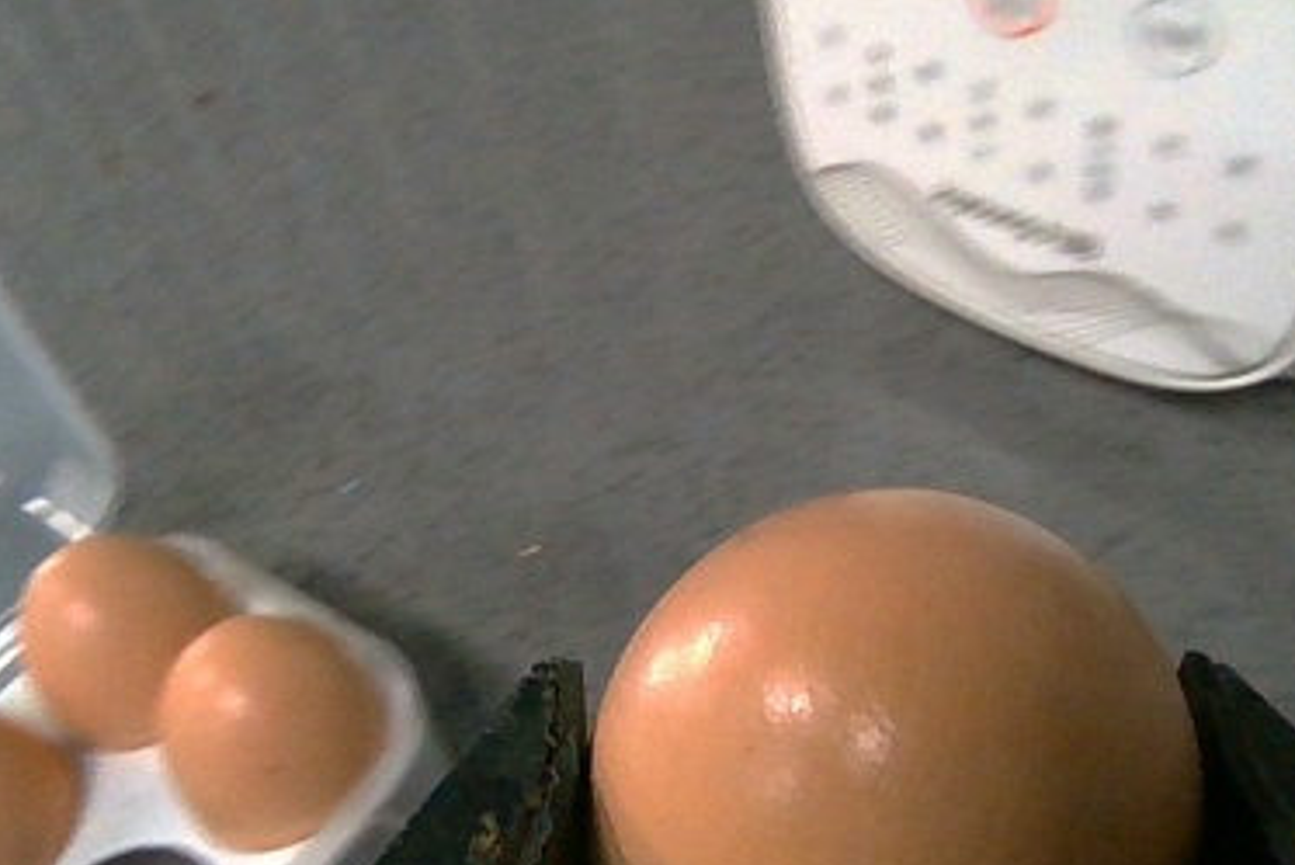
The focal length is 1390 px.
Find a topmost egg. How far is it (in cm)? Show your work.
Pixel: (116, 602)
Endpoints: (55, 717), (164, 543)
Apparent span = √((164 - 55)² + (717 - 543)²) = 205 px
Real span ≈ 4.4 cm
Distance from the camera = focal length × real span / apparent span = 1390 × 4.4 / 205 = 29.8 cm
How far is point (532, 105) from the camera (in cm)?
51.9
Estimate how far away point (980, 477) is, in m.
0.345
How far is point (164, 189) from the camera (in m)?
0.523
